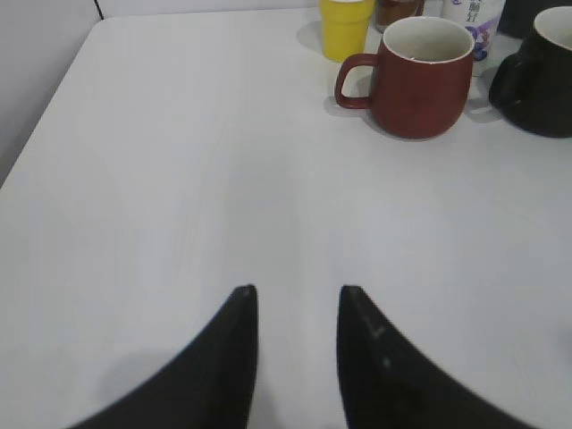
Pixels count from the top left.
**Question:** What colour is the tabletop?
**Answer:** The tabletop is white.

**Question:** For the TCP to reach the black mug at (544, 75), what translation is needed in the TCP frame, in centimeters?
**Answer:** 21 cm to the right, 4 cm up and 29 cm forward to get there.

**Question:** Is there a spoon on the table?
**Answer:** No, there is no spoon on the table.

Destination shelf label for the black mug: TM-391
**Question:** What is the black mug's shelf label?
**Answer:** TM-391

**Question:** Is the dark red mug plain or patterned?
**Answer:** Plain

